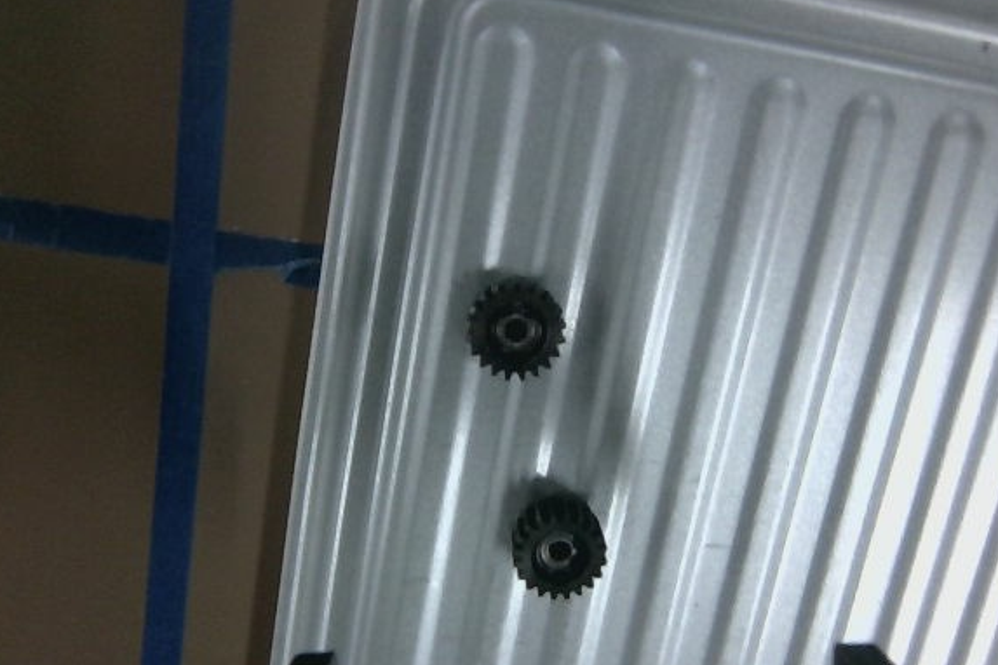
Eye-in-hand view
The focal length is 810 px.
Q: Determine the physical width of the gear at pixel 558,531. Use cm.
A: ~2.1cm
